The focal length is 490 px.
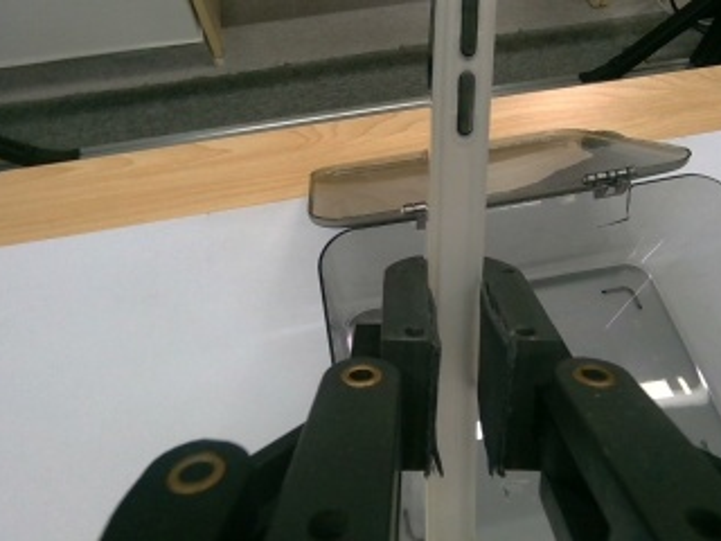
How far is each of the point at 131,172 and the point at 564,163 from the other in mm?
356

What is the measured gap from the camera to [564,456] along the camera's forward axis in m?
0.069

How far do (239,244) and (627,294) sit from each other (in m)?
0.282

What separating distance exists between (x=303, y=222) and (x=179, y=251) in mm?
93

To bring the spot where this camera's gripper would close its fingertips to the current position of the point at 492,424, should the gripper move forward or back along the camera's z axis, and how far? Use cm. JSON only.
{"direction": "back", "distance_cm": 3.0}

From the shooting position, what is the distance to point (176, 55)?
1382mm

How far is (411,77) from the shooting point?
1347mm

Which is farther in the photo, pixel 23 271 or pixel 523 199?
pixel 23 271

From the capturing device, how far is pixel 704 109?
0.433 meters

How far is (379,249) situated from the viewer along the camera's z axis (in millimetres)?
280

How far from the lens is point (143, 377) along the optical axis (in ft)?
1.074

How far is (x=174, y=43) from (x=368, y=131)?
44.49 inches

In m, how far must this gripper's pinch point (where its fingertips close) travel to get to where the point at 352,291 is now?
0.189

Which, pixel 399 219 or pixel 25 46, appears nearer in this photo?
pixel 399 219

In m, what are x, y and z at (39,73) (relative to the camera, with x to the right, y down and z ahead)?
(-0.841, -0.519, 1.349)

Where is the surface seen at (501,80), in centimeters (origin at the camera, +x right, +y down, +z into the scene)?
(38.7, -52.3, 131.3)

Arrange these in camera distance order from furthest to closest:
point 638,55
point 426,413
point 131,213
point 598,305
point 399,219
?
point 638,55 > point 131,213 > point 598,305 > point 399,219 > point 426,413

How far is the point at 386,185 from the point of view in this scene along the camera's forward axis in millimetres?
318

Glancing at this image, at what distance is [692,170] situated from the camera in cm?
37.8

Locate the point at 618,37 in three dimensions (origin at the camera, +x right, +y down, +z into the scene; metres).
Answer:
(0.752, -0.681, 1.361)

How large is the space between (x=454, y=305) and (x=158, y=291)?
30.9 centimetres

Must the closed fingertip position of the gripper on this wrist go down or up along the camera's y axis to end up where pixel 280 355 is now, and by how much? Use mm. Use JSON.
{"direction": "down", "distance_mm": 48}

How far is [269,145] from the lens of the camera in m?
0.447

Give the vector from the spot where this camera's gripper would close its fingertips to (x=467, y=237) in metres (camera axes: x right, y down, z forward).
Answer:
(0.001, -0.014, -0.022)

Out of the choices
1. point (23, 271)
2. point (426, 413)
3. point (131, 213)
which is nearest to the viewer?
point (426, 413)

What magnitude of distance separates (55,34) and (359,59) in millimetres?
763

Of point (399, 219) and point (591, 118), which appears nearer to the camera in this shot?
point (399, 219)
